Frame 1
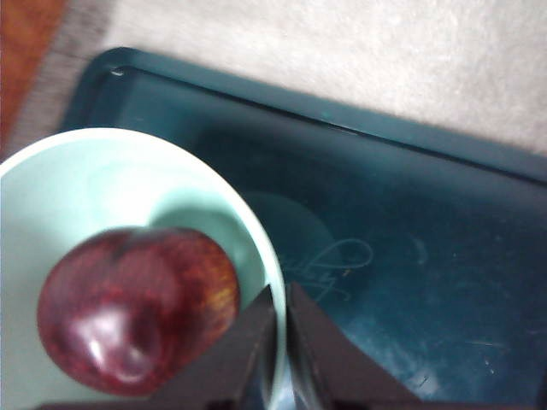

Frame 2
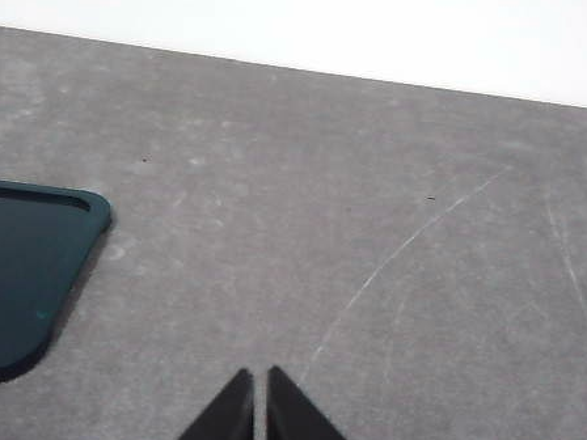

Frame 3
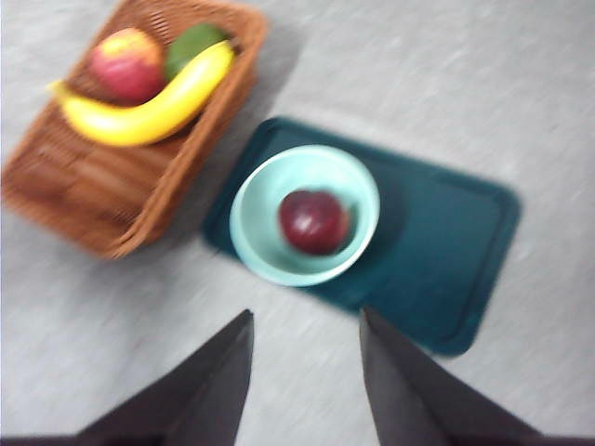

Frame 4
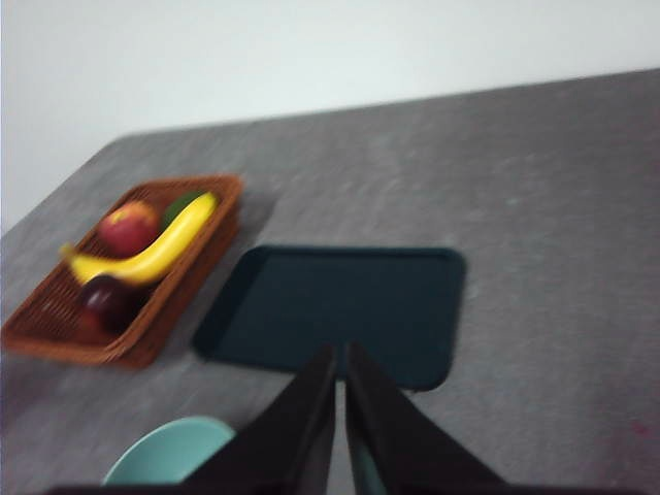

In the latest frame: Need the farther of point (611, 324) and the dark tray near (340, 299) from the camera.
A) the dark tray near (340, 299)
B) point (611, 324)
A
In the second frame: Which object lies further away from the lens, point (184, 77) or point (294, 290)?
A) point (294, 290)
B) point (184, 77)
B
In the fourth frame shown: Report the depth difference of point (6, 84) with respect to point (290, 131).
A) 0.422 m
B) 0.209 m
B
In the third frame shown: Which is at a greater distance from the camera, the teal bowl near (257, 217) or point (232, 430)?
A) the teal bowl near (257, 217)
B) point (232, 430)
A
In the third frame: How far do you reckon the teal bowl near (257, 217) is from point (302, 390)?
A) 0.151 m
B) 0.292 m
A
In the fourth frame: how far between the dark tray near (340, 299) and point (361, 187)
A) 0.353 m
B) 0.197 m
B
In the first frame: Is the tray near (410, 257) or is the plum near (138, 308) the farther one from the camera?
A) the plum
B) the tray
B
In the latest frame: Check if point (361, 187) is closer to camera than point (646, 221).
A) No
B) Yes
A
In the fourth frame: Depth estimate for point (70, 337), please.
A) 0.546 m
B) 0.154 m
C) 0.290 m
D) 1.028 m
A
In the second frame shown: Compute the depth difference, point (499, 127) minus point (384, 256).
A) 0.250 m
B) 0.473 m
A
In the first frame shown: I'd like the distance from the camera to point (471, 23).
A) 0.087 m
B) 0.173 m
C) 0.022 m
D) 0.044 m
B
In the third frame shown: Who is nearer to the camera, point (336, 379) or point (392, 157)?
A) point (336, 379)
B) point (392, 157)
A
